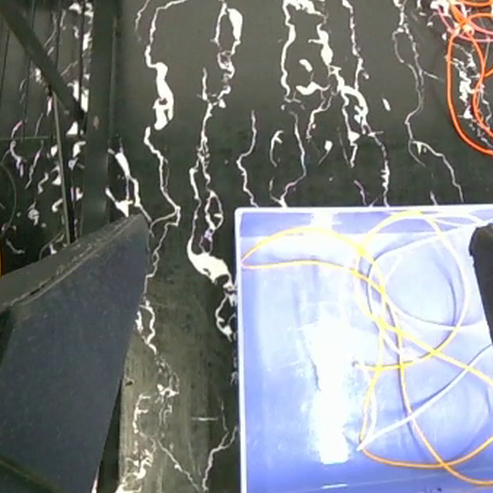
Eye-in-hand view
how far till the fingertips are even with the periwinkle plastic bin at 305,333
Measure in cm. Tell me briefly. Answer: The periwinkle plastic bin at 305,333 is 7.4 cm ahead.
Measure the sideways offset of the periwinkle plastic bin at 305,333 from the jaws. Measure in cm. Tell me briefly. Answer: Something like 0.9 cm left.
